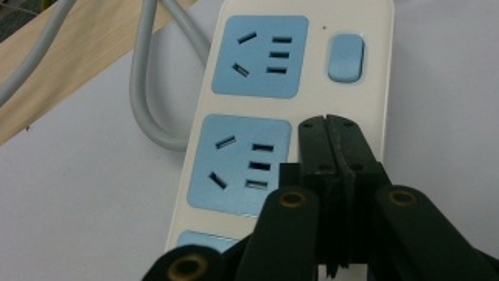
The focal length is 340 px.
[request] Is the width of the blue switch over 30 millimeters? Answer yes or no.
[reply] No
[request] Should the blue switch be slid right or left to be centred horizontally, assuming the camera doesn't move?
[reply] Left
